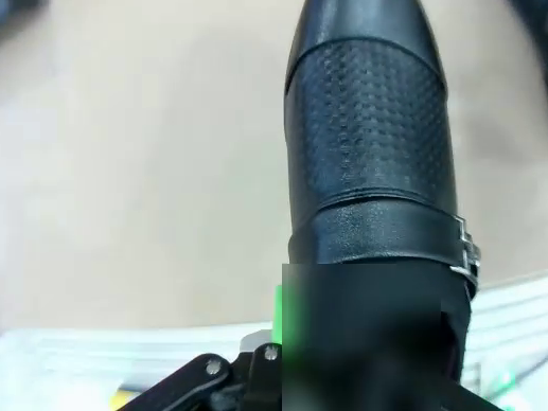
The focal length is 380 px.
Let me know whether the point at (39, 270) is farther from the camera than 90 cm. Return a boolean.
False
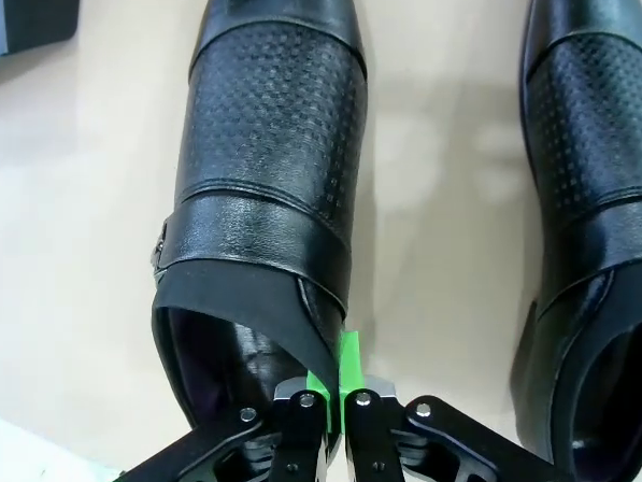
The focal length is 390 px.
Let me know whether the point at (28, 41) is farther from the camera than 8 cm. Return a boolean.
True
